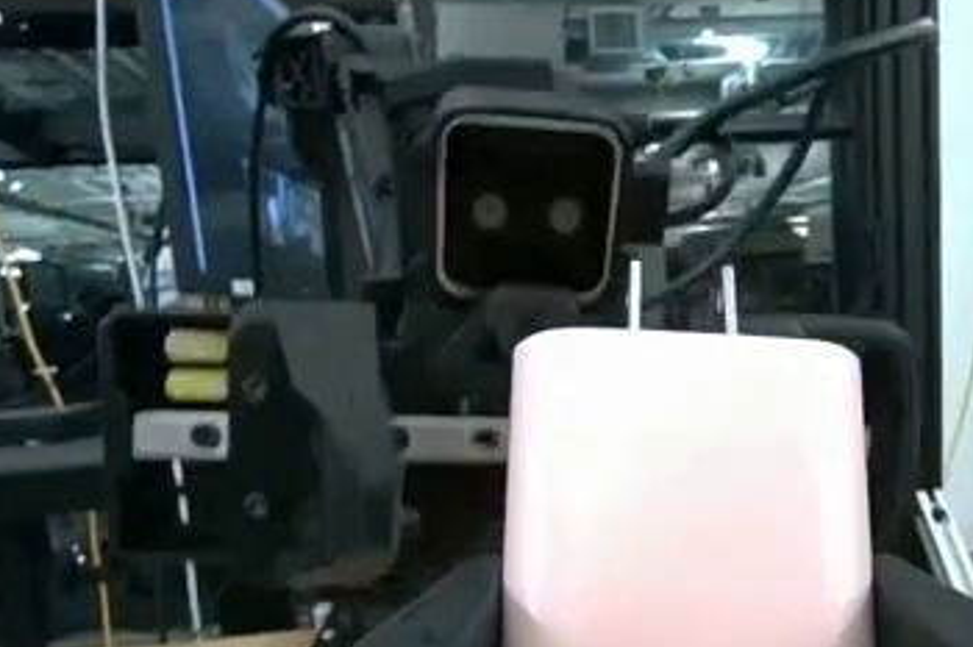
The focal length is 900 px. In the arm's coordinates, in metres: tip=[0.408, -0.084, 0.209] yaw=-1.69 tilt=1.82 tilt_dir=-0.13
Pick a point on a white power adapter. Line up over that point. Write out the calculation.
White power adapter: pixel (688, 523)
Going straight down, the gripper lands: below the image
Offset right in the image ≈ 0.000 m
Offset up in the image ≈ -0.015 m (as if seen from straight overhead; perspective puts the point's pixel above the landing spot)
Image right, in the arm's axes = (cos(yaw), sin(yaw)) = (cos(-1.69), sin(-1.69)) = (-0.119, -0.993)
Image up, in the arm's axes = (-sin(yaw), cos(yaw)) = (0.993, -0.119)
Move = offset right · image right + offset up · image up = 0.000 · (-0.119, -0.993) + (-0.015) · (0.993, -0.119) = (-0.015, 0.002) m
Goal = tip + move = (0.408, -0.084) + (-0.015, 0.002) = (0.393, -0.082) m
Distance to move = √((-0.015)² + 0.002²) = 0.015 m
Lined up before moving (within 0.02 m)? 0.015 < 0.02, so yes
